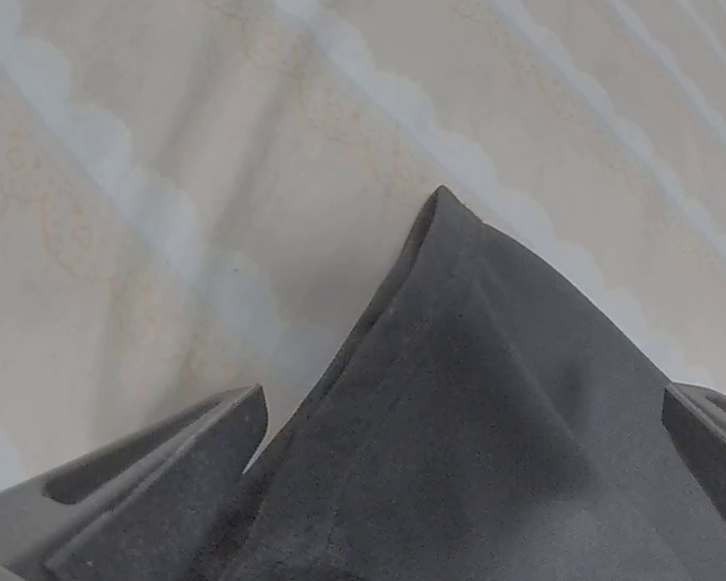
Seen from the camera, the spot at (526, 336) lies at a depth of 13.0 centimeters.
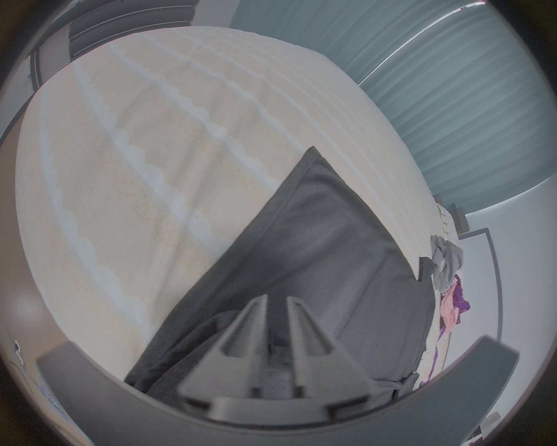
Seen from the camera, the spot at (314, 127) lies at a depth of 21.3 centimeters.
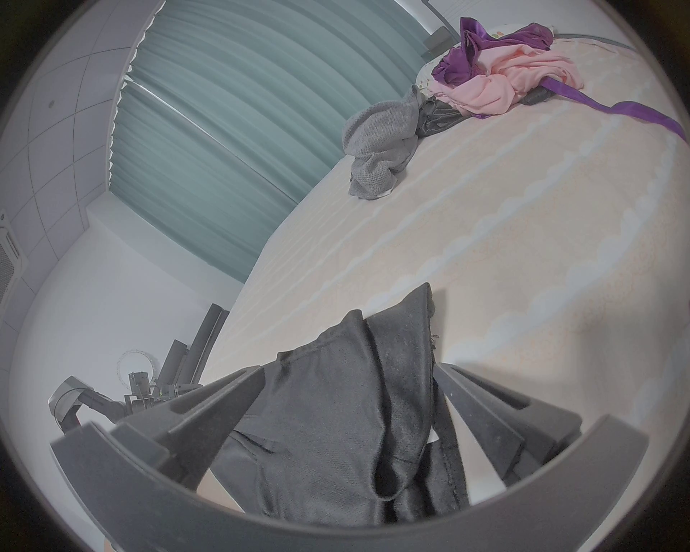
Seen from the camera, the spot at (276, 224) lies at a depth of 172.2 centimeters.
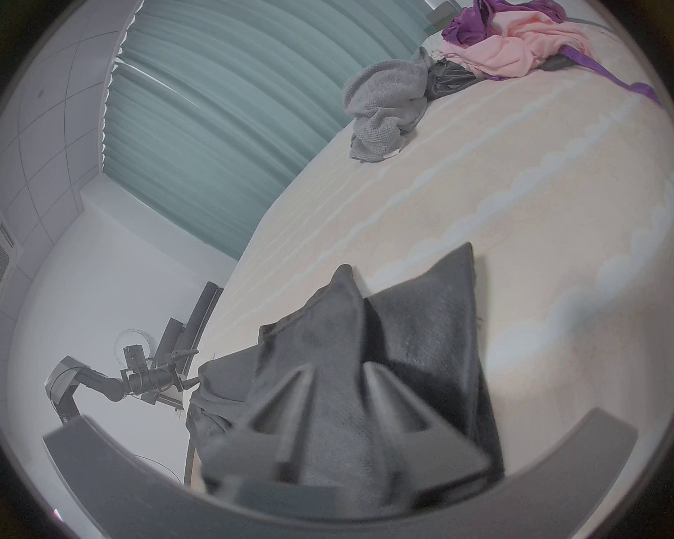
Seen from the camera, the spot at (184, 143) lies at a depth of 115.8 centimeters.
